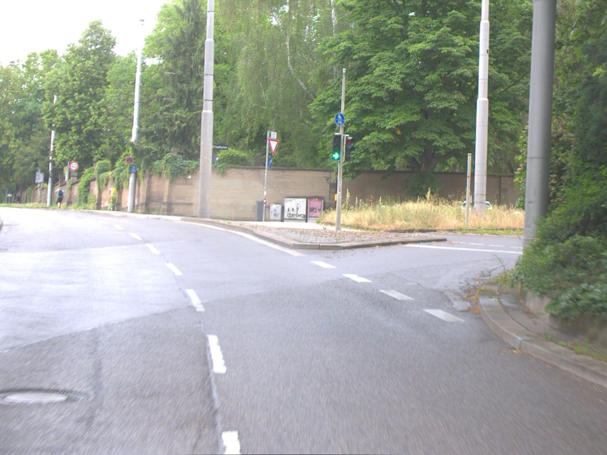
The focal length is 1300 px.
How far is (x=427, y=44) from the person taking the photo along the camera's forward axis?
58861 millimetres

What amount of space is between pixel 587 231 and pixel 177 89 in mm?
54175

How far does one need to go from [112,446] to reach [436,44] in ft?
172

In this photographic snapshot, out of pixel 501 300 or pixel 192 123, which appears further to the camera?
pixel 192 123

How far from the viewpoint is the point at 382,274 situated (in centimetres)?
2342

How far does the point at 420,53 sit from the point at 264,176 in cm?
1151

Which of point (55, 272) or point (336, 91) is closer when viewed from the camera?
point (55, 272)

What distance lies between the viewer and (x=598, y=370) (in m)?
11.3

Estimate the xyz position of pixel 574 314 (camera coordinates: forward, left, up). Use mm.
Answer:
(14468, -3007, -960)

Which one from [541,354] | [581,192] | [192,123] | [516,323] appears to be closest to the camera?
[541,354]

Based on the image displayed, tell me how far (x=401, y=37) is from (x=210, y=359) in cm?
5093

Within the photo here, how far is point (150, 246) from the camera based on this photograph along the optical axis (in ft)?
94.9

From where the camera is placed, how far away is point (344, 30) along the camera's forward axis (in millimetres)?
66451

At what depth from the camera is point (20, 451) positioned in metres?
7.97

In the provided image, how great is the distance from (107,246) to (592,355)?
57.1 ft

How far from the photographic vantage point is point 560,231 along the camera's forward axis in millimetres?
19952

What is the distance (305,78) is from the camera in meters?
66.4

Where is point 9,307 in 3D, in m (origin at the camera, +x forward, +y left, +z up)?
(16.13, 3.66, -0.99)

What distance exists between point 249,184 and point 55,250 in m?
41.6

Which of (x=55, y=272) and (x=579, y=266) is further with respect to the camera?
(x=55, y=272)

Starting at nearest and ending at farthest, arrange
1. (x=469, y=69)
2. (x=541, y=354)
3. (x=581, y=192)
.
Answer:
(x=541, y=354)
(x=581, y=192)
(x=469, y=69)

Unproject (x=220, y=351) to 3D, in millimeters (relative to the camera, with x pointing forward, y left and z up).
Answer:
(13095, 839, -1245)

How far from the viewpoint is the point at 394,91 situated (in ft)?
208
